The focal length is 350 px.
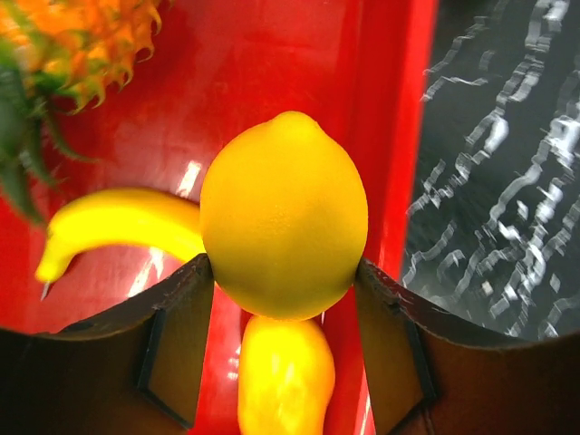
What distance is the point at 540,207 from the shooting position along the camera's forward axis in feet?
0.923

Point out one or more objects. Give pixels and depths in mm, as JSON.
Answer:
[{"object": "spiky orange fruit", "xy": [73, 46], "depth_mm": 160}, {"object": "banana", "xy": [119, 222], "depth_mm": 211}, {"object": "lemon", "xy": [283, 200], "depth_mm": 112}]

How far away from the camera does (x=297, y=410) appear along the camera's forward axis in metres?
0.208

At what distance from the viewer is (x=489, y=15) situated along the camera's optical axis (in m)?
0.263

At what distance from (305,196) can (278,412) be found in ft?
0.508

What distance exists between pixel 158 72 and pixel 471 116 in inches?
9.14

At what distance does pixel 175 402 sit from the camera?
0.308ft

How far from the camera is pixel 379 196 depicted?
0.199 meters

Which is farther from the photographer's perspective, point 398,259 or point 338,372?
point 338,372

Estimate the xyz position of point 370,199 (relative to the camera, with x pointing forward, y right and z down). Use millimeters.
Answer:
(211, 47, -13)

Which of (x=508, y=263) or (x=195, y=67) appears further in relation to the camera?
(x=508, y=263)

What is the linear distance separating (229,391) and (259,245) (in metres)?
0.196

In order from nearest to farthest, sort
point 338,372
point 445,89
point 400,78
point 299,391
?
point 400,78, point 299,391, point 338,372, point 445,89

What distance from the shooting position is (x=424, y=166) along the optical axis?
26.9cm

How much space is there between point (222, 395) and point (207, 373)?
0.020 m

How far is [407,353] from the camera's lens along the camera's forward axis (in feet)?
0.264

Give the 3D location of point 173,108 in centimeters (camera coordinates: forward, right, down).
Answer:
(24.2, -8.1, -7.8)

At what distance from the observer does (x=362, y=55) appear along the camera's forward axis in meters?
0.244
